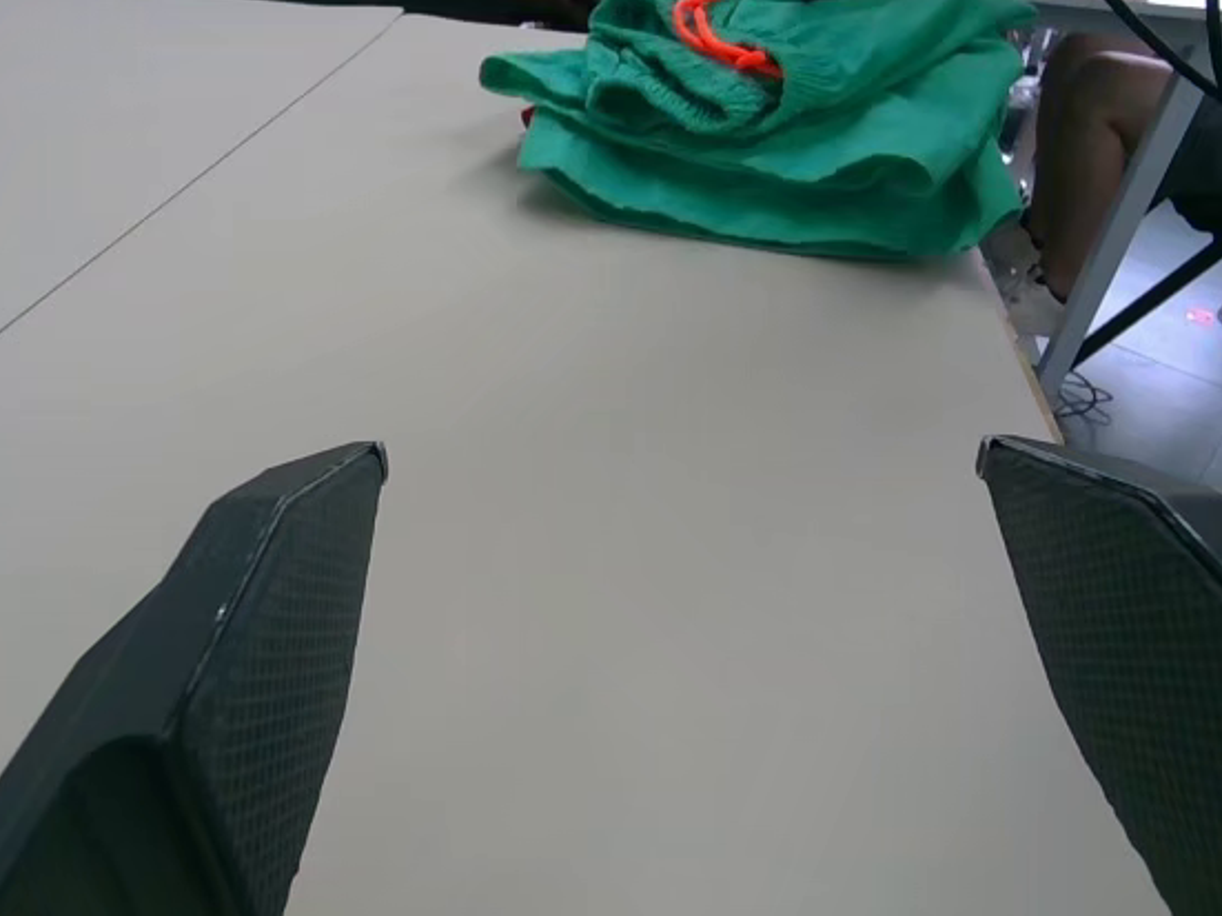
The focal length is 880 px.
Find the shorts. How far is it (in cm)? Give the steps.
Position in the image: (766, 112)
Edges: (482, 64), (1005, 113)
Size in the image = sqrt((1005 - 482)**2 + (113 - 64)**2) = 525 px
True size ~ 25.5 cm
Distance = focal length * true size / size in the image = 880 * 25.5 / 525 = 42.7 cm
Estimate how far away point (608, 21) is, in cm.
45.7
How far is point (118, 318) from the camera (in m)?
0.319
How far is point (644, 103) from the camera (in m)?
0.412
